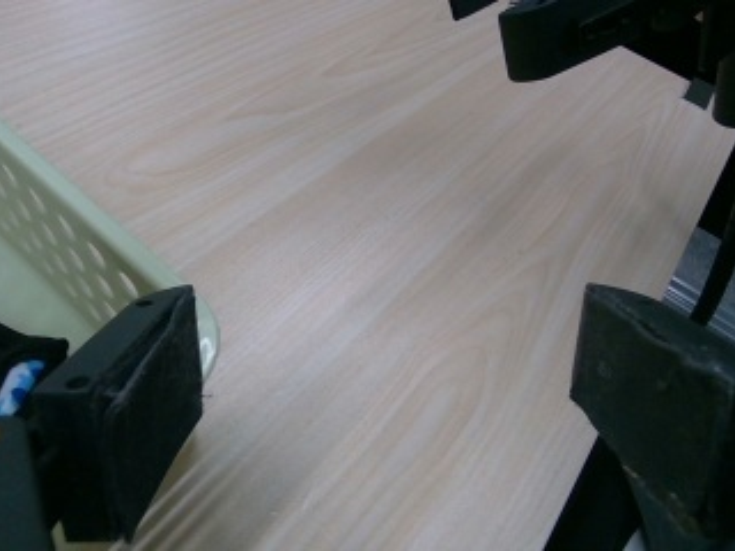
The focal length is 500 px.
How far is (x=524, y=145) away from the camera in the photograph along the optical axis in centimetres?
34.8

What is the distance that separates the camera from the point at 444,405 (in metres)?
0.218

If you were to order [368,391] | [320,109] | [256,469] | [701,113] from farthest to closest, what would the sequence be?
1. [701,113]
2. [320,109]
3. [368,391]
4. [256,469]

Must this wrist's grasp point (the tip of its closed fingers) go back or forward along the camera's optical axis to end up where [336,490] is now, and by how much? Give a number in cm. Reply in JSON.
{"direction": "forward", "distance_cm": 7.3}

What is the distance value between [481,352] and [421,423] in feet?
0.162

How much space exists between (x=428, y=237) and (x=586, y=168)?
5.78 inches

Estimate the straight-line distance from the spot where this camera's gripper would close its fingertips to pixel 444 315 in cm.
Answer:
13.8

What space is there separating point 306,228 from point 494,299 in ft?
0.343

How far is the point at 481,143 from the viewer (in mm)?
339

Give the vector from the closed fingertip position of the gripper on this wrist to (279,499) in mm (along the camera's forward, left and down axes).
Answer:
(67, 38, 75)

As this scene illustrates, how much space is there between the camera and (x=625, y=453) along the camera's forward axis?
8.2 centimetres

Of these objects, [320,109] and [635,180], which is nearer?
[320,109]

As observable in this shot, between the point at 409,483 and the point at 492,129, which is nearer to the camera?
the point at 409,483

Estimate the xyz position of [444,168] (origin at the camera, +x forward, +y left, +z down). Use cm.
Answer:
(31.6, -4.8, -6.7)

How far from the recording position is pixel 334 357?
0.219 metres

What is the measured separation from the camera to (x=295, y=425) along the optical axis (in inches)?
7.75

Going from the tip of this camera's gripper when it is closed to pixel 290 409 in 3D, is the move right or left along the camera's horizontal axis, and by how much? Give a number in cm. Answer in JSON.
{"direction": "left", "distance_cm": 3.7}

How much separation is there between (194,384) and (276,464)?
0.382ft

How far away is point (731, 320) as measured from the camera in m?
1.158

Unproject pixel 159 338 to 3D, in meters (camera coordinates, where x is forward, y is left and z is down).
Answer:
(0.072, 0.031, 0.009)

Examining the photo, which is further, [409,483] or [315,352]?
[315,352]

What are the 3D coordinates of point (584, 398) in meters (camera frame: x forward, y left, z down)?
(0.092, -0.040, 0.022)

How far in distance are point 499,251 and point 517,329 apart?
0.167 ft

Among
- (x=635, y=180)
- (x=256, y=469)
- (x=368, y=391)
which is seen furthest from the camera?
(x=635, y=180)

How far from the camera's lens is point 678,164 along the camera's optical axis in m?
0.372

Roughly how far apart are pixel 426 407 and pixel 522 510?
0.176 ft

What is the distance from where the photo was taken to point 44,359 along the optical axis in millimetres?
156
